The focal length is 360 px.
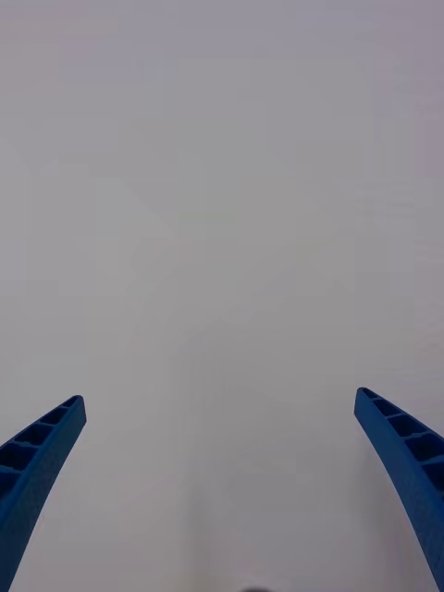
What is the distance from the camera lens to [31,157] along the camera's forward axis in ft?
0.97

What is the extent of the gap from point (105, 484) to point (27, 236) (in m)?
0.20

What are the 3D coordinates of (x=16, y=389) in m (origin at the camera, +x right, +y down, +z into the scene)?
(-0.162, 0.074, 0.285)

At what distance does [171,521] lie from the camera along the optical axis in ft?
0.79

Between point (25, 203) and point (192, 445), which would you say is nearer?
point (192, 445)

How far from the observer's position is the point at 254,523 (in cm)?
22.3

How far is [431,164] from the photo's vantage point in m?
0.22

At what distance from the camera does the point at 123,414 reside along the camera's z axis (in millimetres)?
259

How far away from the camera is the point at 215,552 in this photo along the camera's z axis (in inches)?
9.06

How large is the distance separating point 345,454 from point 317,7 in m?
0.29

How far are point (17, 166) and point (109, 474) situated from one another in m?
0.26

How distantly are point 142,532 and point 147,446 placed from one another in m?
0.06

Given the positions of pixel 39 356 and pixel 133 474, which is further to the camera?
pixel 39 356

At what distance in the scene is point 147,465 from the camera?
0.820ft

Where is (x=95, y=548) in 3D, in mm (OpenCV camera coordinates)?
(-90, 183, 260)

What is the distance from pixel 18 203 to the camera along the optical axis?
0.972ft

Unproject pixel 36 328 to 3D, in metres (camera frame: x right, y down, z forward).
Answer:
(-0.145, 0.025, 0.283)

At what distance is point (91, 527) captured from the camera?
0.852ft

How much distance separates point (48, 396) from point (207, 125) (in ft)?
0.77

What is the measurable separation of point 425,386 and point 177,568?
197mm
